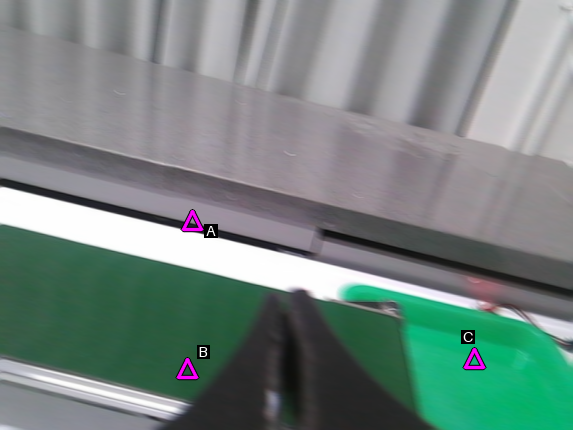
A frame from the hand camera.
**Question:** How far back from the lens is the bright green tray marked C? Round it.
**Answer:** The picture puts the bright green tray marked C at a depth of 52 cm.

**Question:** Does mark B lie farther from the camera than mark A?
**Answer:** No.

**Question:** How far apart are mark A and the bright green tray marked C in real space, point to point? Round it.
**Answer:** The straight-line distance between mark A and the bright green tray marked C is 41 cm.

